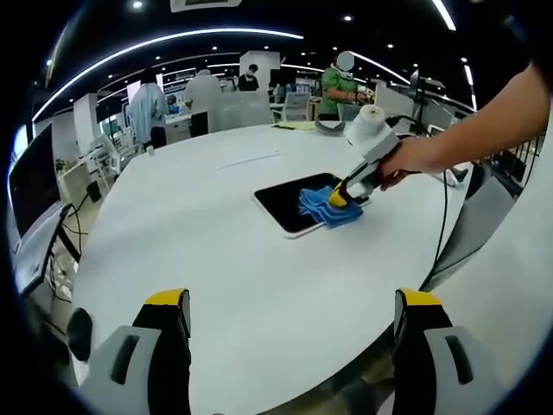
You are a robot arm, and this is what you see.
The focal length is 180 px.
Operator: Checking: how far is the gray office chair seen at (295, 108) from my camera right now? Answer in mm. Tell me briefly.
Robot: 2643 mm, roughly.
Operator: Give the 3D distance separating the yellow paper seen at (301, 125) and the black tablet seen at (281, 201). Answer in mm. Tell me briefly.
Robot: 902 mm or so.
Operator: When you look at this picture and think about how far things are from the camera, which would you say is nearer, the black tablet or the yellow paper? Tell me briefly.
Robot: Going with the black tablet.
